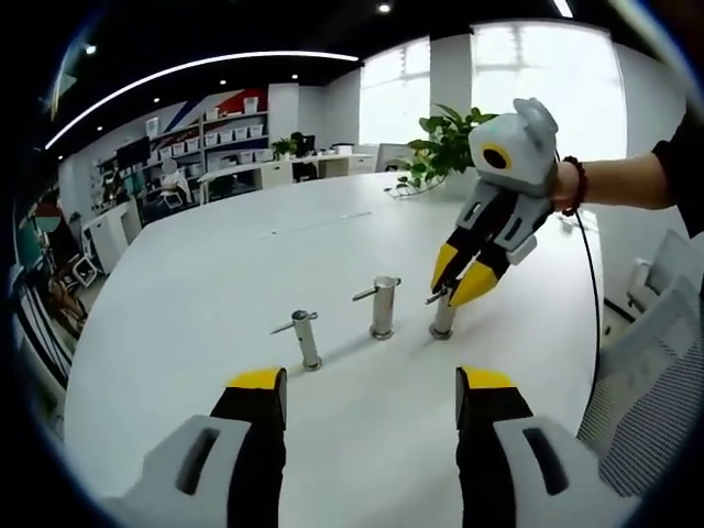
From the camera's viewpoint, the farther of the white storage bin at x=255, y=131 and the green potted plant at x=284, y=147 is the white storage bin.
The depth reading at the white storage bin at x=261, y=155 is 408.7 cm.
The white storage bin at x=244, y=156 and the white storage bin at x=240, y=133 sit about 53.6 cm from each other.
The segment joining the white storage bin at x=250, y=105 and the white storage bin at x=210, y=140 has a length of 112.3 cm.
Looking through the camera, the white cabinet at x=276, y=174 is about 255.9 cm away.
